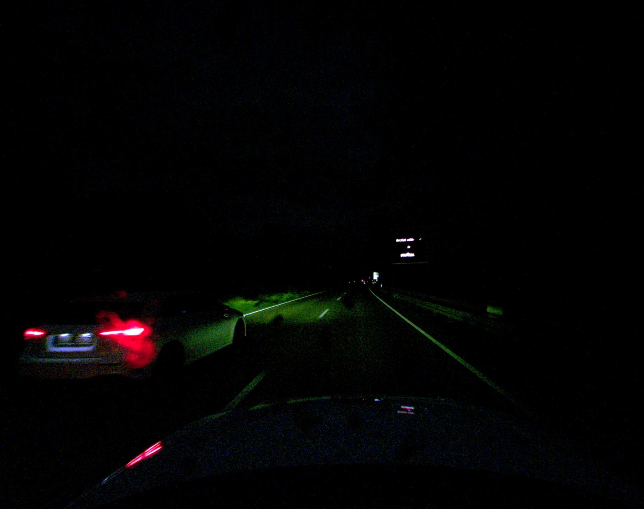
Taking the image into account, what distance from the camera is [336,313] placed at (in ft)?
47.6

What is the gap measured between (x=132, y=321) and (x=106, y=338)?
45 cm

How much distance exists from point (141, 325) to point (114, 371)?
697 mm

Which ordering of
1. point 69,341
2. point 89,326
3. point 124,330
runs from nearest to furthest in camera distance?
point 69,341, point 89,326, point 124,330

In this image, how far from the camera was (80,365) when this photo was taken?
3.29m

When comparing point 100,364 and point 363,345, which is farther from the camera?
point 363,345

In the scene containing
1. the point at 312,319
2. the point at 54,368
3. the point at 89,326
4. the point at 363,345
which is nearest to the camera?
the point at 54,368

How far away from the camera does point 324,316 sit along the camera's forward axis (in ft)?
42.6

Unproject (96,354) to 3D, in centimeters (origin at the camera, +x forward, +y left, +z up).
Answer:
(346, 242, -107)

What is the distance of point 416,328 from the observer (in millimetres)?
9256

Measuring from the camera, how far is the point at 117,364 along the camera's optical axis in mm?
3635

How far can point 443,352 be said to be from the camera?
5.99 m

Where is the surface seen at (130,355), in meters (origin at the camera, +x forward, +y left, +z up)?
(3.85, 2.32, -1.22)

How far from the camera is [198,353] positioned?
218 inches

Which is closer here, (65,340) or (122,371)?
(65,340)

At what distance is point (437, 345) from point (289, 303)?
1518 centimetres

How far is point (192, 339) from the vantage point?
526 cm

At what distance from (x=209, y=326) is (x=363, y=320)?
6756 millimetres

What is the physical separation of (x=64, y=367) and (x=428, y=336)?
7102 mm

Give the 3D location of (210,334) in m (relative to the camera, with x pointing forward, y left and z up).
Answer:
(5.88, 2.10, -1.52)

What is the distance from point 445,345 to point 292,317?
7.56 meters

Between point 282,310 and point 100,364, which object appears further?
point 282,310

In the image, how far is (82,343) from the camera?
338cm
